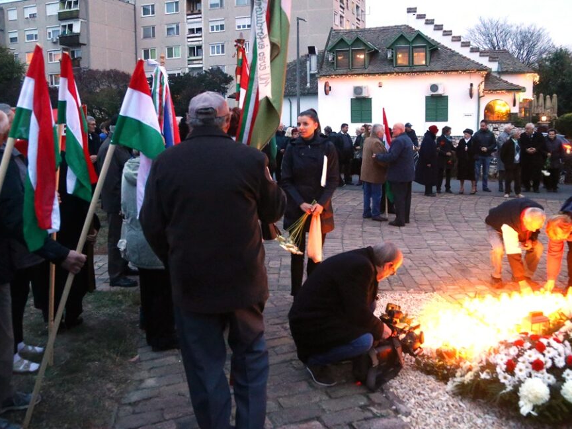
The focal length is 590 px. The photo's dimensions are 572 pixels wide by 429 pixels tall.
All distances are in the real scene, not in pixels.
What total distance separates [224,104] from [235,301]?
1.13 m

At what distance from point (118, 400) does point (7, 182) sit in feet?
5.55

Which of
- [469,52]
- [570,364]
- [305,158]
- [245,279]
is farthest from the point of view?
[469,52]

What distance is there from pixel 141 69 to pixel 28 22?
70.2 meters

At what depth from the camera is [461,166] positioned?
51.8 feet

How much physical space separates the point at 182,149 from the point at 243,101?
1878 millimetres

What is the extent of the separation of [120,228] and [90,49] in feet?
193

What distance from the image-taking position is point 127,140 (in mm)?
4183

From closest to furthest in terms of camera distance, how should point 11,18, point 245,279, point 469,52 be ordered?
point 245,279 → point 469,52 → point 11,18

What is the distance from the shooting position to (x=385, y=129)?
1206 centimetres

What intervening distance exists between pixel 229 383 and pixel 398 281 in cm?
345

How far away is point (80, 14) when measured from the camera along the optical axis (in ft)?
199

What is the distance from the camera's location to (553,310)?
4.86 m

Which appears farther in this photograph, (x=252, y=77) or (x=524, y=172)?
(x=524, y=172)

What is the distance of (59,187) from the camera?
5.46 metres

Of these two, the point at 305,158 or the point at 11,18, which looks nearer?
the point at 305,158

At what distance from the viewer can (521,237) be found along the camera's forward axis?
6497 mm

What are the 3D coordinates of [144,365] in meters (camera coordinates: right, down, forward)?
(-1.14, 1.22, 4.81)

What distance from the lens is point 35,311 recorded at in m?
6.20

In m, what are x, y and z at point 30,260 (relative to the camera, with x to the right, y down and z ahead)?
(-1.92, 0.35, 4.49)

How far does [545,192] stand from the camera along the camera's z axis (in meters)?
16.2

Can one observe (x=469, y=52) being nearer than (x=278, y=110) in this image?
No

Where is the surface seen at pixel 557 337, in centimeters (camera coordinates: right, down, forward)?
(189, 86, 410)
